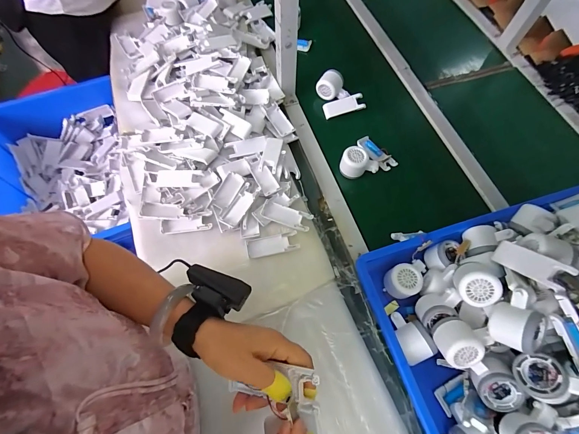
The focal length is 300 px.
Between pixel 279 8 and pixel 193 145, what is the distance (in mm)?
324

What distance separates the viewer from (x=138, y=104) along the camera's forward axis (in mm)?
735

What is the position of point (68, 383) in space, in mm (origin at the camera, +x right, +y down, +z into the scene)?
(-165, 124, 223)

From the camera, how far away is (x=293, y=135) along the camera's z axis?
706 mm

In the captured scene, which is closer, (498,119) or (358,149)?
(358,149)

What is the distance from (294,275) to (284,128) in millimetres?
353

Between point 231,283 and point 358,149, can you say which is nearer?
point 231,283

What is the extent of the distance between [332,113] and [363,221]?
0.30 m

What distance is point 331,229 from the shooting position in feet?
2.07

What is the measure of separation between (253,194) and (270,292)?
20.2 centimetres

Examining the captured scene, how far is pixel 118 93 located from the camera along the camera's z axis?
759mm

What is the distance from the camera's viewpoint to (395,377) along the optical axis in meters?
0.52

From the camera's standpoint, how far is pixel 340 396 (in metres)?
0.50

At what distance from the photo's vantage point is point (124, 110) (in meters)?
0.74

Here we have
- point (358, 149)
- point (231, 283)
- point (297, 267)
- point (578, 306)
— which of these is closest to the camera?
point (231, 283)

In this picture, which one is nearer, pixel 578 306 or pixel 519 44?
pixel 578 306

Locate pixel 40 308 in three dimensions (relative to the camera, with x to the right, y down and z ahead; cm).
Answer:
(-19.6, 7.2, 23.5)

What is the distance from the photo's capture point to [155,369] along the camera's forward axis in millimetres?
301

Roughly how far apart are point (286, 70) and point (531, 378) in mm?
736

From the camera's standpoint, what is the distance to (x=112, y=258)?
1.164ft

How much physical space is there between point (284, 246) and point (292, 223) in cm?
5.0

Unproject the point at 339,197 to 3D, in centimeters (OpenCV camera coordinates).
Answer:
(11.0, -4.4, 66.3)

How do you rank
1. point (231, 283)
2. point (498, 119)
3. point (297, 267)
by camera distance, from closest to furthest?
point (231, 283) → point (297, 267) → point (498, 119)
